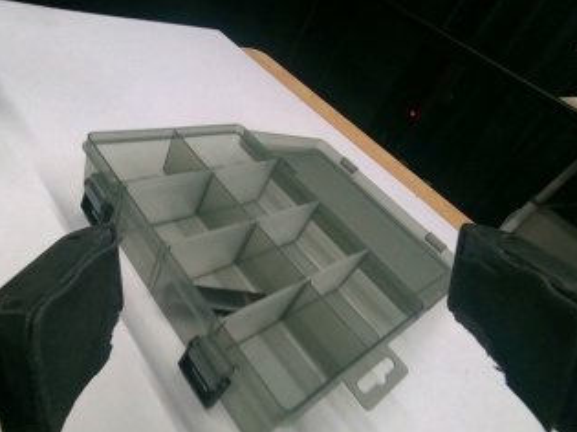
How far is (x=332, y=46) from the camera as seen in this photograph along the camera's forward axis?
61.84 inches

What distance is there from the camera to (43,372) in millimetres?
59

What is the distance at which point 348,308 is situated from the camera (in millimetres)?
280

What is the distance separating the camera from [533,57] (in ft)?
5.542

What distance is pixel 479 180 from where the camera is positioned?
1.906 meters

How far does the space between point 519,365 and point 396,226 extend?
32.0cm

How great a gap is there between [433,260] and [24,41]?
0.440 metres

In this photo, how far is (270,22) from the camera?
1308 mm

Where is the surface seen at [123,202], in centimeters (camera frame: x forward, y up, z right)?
(21.4, 0.8, -9.2)

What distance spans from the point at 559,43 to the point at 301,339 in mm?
1881

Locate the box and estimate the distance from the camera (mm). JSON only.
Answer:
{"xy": [259, 271], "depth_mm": 248}

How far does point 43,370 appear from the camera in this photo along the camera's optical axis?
59mm

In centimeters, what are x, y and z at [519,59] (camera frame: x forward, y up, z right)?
(171.6, 64.3, 94.1)

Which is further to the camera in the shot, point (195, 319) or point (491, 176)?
point (491, 176)

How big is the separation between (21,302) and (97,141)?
0.669 ft

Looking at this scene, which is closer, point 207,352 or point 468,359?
point 207,352

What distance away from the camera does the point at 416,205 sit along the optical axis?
1.478 ft

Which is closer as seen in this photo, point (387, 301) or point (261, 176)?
point (387, 301)
